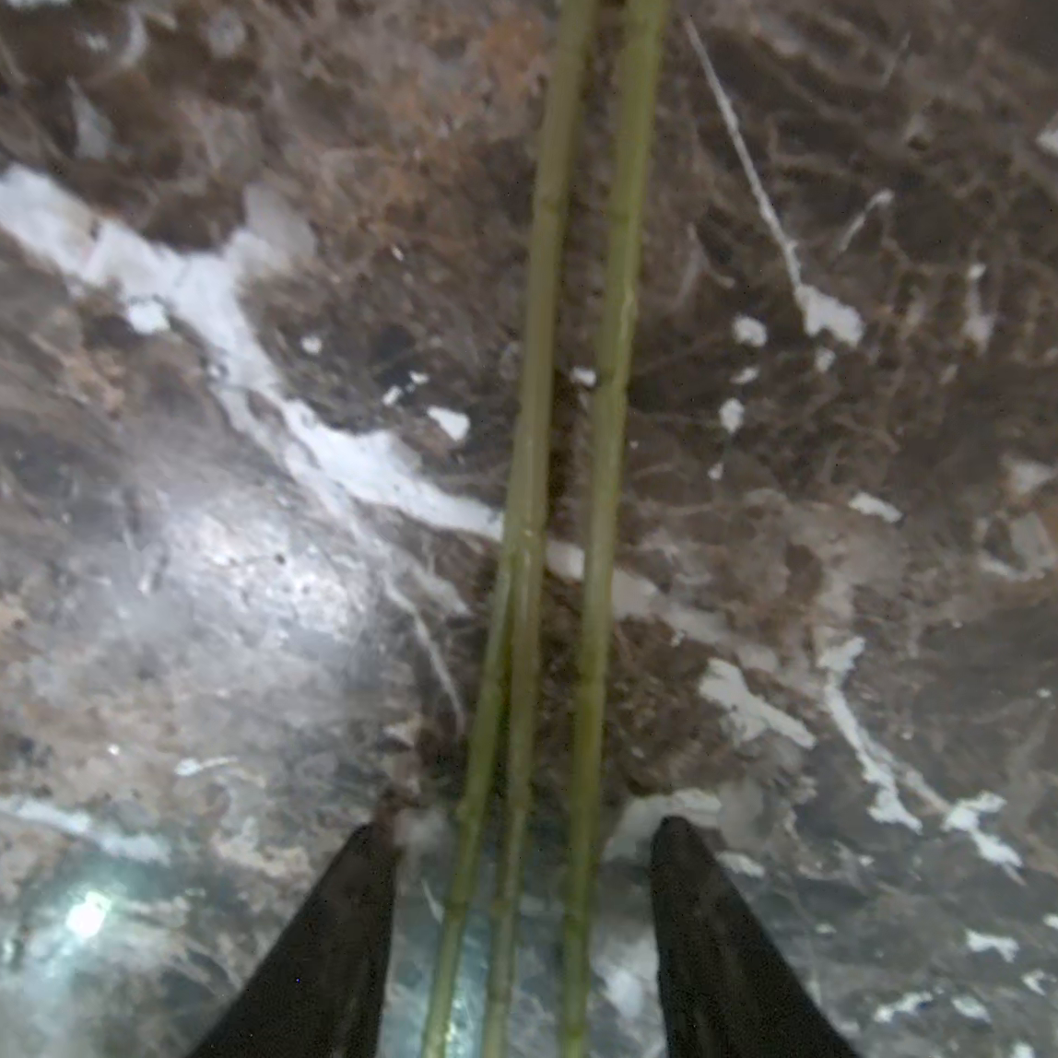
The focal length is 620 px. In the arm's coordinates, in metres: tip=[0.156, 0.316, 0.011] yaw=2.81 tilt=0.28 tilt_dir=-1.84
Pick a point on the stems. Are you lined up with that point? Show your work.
Stems: at (607, 430)
Going straight down, the gripper lands at: (525, 841)
Error right in the image ≈ 0.010 m
Error up in the image ≈ 0.060 m
Image right, in the arm's axes = (cos(yaw), sin(yaw)) = (cos(2.81), sin(2.81)) = (-0.946, 0.326)
Image up, in the arm's axes = (-sin(yaw), cos(yaw)) = (-0.326, -0.946)
Move = error right × image right + error up × image up = 0.010 × (-0.946, 0.326) + 0.060 × (-0.326, -0.946) = (-0.029, -0.053) m
New position = tip + move = (0.156, 0.316) + (-0.029, -0.053) = (0.127, 0.263) m
Length of the move = √((-0.029)² + (-0.053)²) = 0.060 m
Lined up (within 0.02 m)? 0.060 ≥ 0.02, so no
